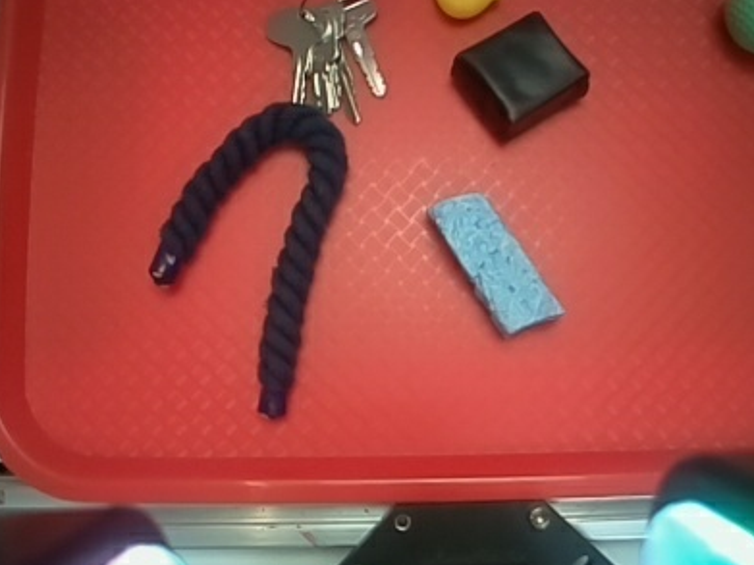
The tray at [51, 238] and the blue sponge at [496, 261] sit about 21.0 centimetres from each other.
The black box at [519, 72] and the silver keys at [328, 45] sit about 9.2 centimetres from each other.
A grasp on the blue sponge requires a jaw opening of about 2.8 centimetres.
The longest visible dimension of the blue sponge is 6.7 centimetres.
